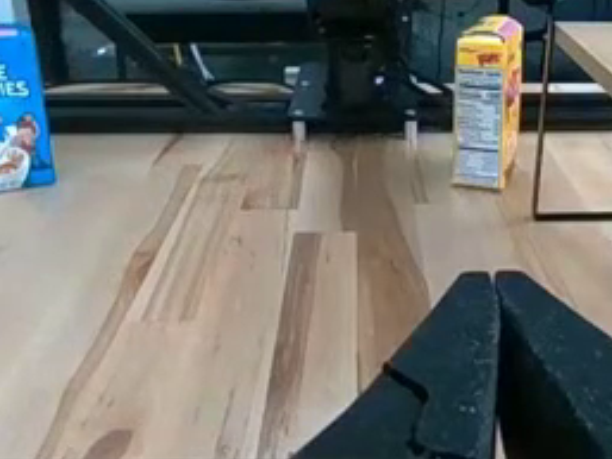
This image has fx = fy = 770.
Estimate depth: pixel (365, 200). 615 millimetres
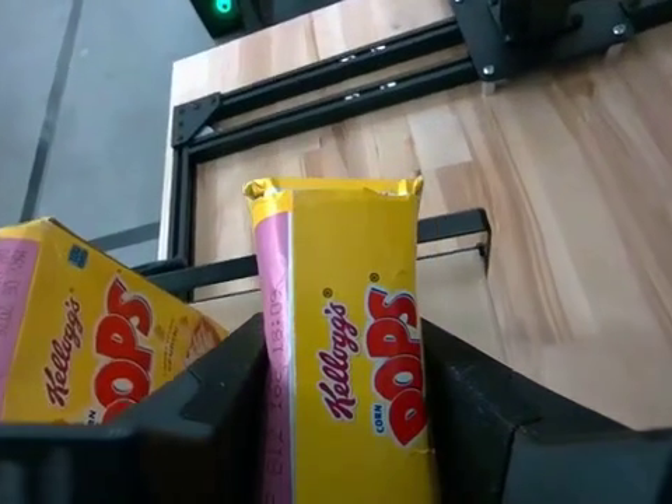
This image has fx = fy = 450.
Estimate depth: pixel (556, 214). 367 millimetres
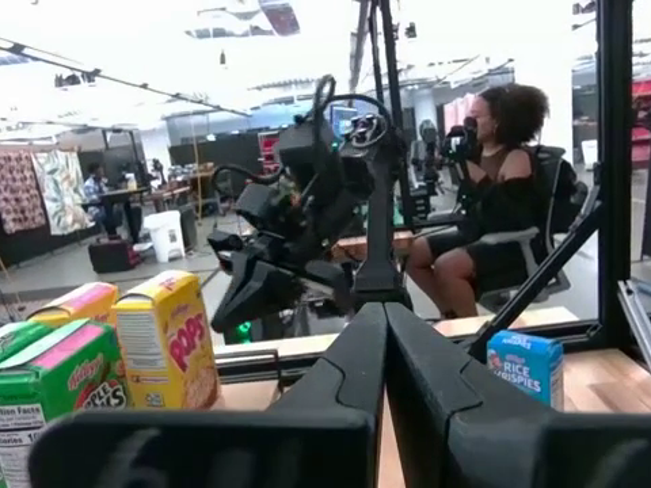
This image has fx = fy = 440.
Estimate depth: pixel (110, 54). 4853 millimetres
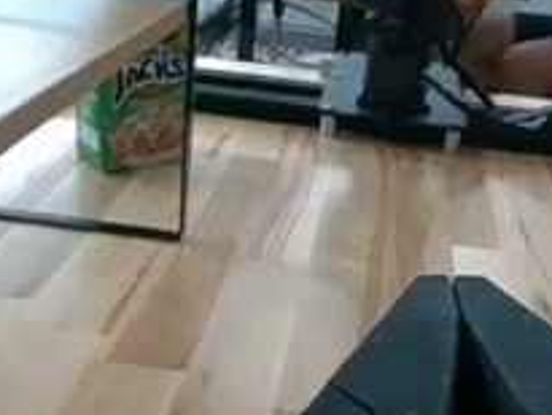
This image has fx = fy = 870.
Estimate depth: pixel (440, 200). 632 millimetres
